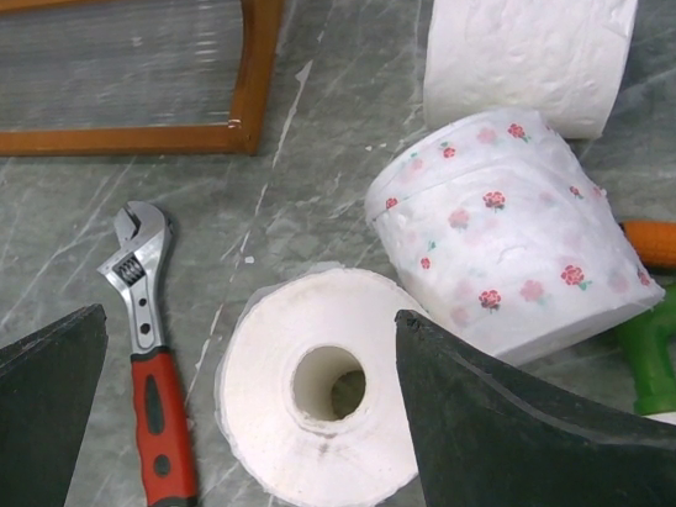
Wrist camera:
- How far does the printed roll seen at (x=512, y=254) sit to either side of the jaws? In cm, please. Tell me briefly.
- Around 11.9cm right.
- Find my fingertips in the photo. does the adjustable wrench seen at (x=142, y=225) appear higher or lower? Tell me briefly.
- In the photo, the adjustable wrench seen at (x=142, y=225) appears higher than the fingertips.
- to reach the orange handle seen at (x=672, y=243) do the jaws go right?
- yes
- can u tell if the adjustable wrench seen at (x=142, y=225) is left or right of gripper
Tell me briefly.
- Left, no doubt.
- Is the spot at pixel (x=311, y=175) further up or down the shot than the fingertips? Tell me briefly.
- In the shot, the spot at pixel (x=311, y=175) appears further up.
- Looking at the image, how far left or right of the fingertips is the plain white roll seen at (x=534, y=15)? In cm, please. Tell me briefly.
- For the plain white roll seen at (x=534, y=15): 15.0cm right.
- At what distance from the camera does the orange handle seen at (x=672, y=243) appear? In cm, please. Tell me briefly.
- Close to 29.6cm.
